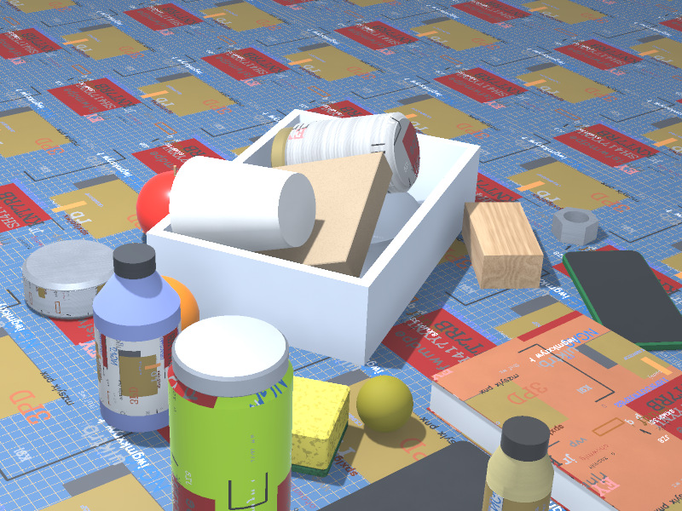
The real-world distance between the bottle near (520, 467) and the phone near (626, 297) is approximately 14.6 in.
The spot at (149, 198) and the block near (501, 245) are 12.8 in apart.
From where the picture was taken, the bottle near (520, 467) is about 30.4 in away.
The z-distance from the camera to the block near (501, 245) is 44.2 in.
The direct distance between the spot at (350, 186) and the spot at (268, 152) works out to 6.2 in.
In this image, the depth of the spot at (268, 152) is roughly 47.8 in.
